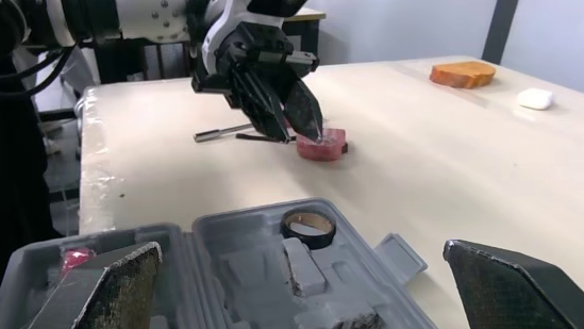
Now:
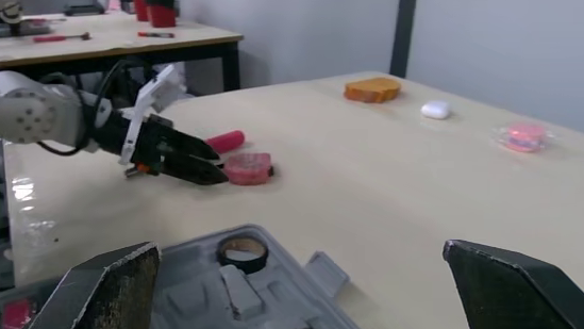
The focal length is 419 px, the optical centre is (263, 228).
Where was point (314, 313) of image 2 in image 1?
[382, 300]
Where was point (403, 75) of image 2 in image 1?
[498, 61]
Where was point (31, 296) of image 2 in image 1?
[90, 245]
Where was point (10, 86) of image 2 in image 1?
moved
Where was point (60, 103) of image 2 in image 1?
moved
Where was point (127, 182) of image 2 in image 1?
[195, 146]
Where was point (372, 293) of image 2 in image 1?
[449, 287]
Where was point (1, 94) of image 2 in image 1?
moved
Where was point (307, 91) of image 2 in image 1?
[390, 70]
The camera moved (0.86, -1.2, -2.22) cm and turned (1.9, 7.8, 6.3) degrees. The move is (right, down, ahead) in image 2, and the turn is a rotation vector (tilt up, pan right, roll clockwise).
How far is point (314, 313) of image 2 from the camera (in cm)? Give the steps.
Match in image 1: (382, 300)
Lens distortion: small
Without the rotation = (382, 300) rotated by (-1.9, -7.8, -6.3) degrees = (331, 302)
Shift in x = 331 - 314 = 17 px
Pixels from centre = 331 - 263 = 68 px
Depth = (focal length × move right - pixels from centre × move ahead) / shift = (419 × 0.86 - 68 × (-2.22)) / 17 = (360.34 - (-150.96)) / 17 = 511.3 / 17 = 30.1 cm
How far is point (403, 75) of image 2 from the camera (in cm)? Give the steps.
Match in image 1: (498, 61)
Lens distortion: small
Without the rotation = (498, 61) rotated by (-1.9, -7.8, -6.3) degrees = (409, 66)
Shift in y = 66 - 75 = -9 px, too small to triangulate
Depth by eye ≈ 104.5 cm
